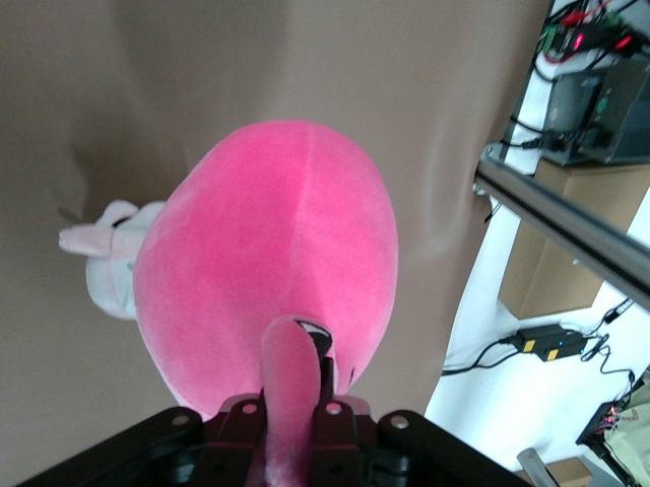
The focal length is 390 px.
### Distance of the pink toy at column 269, row 275 from the lens in cm? A rough figure will do.
16

### How far is pixel column 269, row 270 from where the picture was taken in cm? A rough figure will do.
16

### Out of pixel column 125, row 60 and pixel column 459, row 351, which is closer in?
pixel column 125, row 60

### If you measured straight from pixel column 125, row 60 to pixel column 258, row 303 with a ruler, what would you get in cm? A rough figure will do.
39

